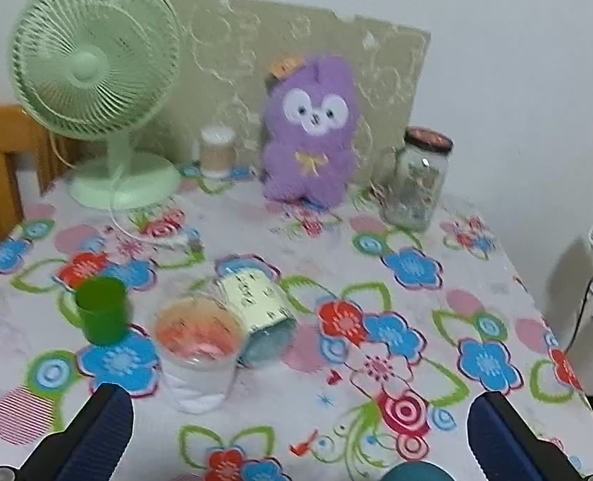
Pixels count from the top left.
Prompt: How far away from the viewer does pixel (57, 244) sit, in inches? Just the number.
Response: 19.0

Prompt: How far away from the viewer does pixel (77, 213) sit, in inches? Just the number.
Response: 21.5

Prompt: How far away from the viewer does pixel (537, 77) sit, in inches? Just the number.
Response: 25.1

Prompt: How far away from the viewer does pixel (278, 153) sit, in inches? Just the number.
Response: 24.4

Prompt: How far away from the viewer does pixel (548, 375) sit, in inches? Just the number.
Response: 16.2

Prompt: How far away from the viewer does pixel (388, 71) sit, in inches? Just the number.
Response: 25.3

